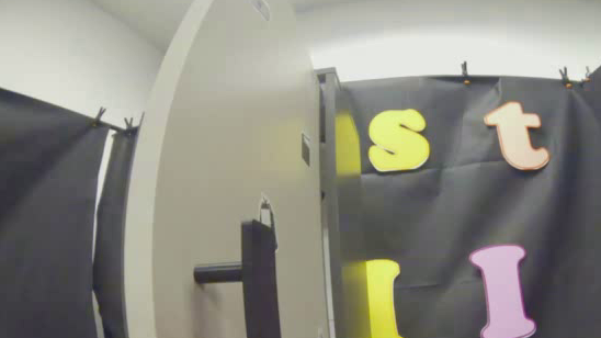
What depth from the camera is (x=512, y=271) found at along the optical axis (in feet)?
2.46

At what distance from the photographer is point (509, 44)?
3.618 feet

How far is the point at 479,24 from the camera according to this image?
1.17 m

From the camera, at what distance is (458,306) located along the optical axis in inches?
30.58

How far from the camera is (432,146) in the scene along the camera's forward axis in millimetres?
1021

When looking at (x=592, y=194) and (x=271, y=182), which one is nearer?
(x=271, y=182)

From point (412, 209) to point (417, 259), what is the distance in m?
0.17

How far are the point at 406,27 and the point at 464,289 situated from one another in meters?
1.16

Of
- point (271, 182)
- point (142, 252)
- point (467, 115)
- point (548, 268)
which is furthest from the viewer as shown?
point (467, 115)

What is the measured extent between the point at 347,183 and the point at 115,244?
2.981 feet

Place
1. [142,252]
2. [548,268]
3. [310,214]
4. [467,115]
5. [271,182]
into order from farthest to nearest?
[467,115] > [548,268] > [310,214] > [271,182] > [142,252]

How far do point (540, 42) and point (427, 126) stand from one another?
24.99 inches

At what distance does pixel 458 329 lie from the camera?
749 millimetres

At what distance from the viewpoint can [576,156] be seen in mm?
830

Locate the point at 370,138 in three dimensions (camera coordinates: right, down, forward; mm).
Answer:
(212, -111, 1088)

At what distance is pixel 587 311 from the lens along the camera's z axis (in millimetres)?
623

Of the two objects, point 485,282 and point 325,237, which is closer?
point 325,237

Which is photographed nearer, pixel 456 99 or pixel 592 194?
pixel 592 194

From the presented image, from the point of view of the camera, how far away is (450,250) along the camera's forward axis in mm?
856

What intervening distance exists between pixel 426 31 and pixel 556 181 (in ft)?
2.75

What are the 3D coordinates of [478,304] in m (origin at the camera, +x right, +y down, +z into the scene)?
(0.463, 0.388, 0.758)

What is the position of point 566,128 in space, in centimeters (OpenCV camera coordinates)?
(80.2, -20.9, 87.6)

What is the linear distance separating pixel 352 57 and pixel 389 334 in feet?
3.69
